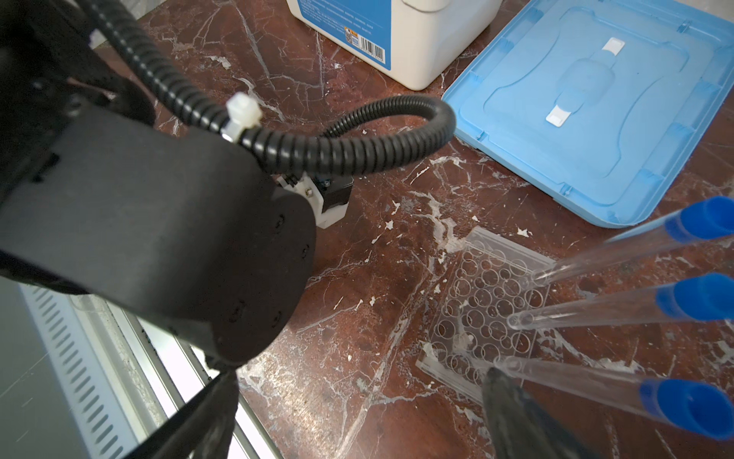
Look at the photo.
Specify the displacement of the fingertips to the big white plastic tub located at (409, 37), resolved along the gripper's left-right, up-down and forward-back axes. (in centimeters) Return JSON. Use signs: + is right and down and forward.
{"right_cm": 6.1, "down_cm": -13.9, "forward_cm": 28.4}
